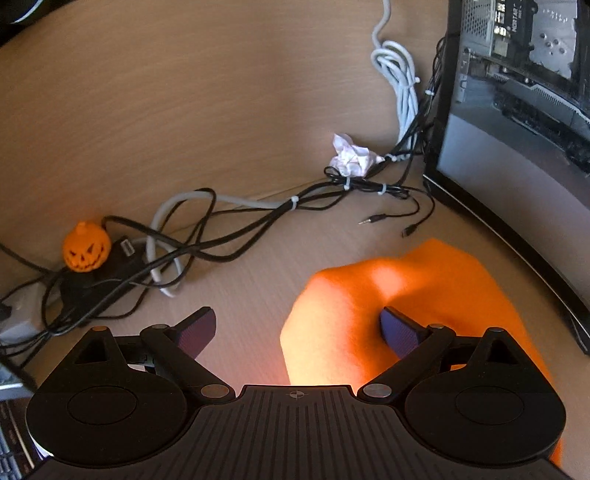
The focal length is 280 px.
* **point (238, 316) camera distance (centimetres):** 23.5
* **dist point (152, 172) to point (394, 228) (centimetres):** 27.0
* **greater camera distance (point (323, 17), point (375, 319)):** point (323, 17)
